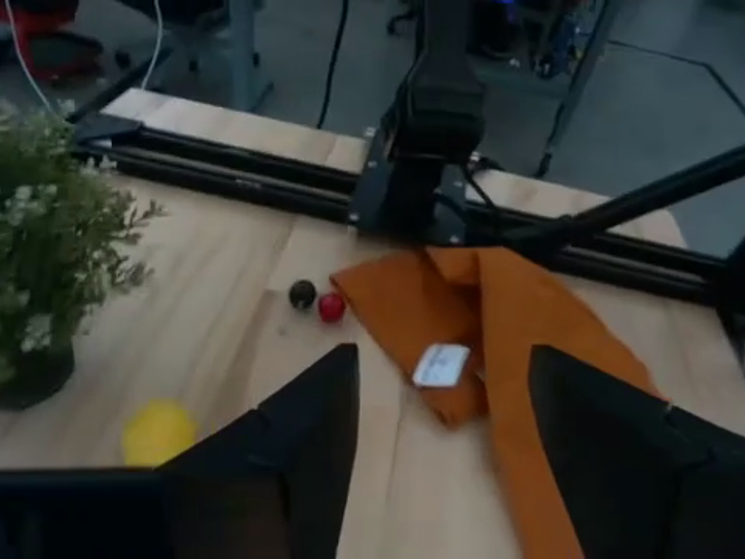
Please state the horizontal and vertical adjustment that aligns the gripper's axis with the potted plant.
a: left: 0.19 m and up: 0.00 m b: right: 0.19 m and up: 0.00 m
=> a
Where is the yellow lemon left-right relative to the gripper fingers, and how far?
a: right: 0.16 m b: left: 0.16 m
=> b
Along the approach direction, how far is the potted plant past the fingertips?
a: 0.13 m b: 0.03 m c: 0.07 m d: 0.02 m
=> a
In gripper-forward terms, how far away is the yellow lemon from the tips?
a: 0.31 m b: 0.10 m c: 0.05 m d: 0.17 m
=> d
